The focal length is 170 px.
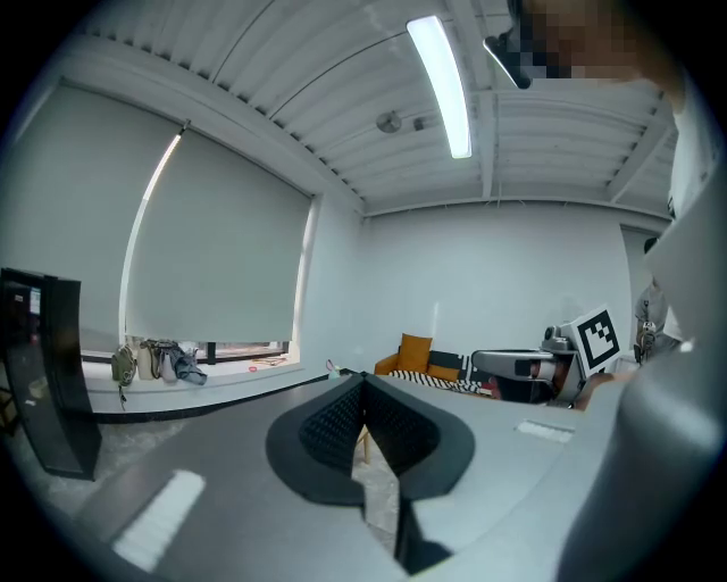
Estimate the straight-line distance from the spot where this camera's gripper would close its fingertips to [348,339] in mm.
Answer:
2664

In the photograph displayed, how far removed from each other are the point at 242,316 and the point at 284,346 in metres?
0.74

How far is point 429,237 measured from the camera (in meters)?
2.36

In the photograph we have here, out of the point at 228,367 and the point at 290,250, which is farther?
the point at 290,250

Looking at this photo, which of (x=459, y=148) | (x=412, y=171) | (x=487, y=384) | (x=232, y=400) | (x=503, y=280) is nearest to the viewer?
(x=459, y=148)

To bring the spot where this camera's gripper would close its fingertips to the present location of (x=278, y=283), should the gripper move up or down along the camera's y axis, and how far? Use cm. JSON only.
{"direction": "up", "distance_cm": 12.4}

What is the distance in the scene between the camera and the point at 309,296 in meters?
2.02

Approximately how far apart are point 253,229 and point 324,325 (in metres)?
1.45

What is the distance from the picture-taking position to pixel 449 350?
2001 millimetres

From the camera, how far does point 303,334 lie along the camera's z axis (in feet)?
6.39

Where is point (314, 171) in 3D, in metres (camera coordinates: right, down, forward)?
(-0.606, -1.470, 1.828)

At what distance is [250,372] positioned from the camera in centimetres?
137.7

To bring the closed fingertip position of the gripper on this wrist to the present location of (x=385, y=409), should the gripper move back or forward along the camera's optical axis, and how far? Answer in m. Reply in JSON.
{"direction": "back", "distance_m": 0.025}

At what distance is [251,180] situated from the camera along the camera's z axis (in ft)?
4.79

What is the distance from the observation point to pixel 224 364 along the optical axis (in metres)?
1.34

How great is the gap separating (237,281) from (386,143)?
215.7 cm

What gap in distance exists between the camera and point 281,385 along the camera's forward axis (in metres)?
1.66

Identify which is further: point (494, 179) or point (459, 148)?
point (494, 179)

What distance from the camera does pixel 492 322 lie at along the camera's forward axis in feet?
5.89

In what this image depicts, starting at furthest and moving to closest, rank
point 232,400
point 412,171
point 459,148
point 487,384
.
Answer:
point 412,171 → point 487,384 → point 232,400 → point 459,148

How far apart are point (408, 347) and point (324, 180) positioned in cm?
245.9

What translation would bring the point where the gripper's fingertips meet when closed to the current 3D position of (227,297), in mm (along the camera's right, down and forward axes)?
(-1298, 18, 1275)

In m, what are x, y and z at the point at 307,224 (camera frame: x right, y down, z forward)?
(-0.745, -0.872, 2.144)

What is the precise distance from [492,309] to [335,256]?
2191 mm

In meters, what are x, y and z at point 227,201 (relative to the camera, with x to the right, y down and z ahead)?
(-1.316, -0.857, 1.300)

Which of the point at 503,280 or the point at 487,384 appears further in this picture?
the point at 503,280

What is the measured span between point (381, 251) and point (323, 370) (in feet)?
6.54
